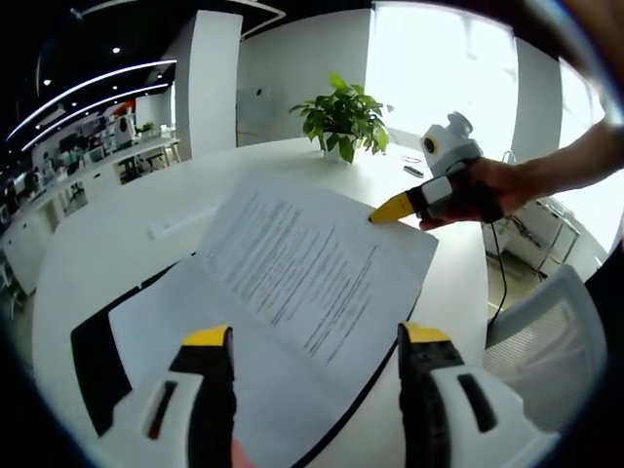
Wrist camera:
### What's the camera's distance to point <376, 314>?
A) 123 mm B) 191 mm
B)

### Any idea how far the potted plant @ <342, 117> is from point <194, 121>?
A) 4510 mm B) 2314 mm
B)

### Does the gap between the lens and point <255, 152> exceed 2000 mm?
A) No B) Yes
A)

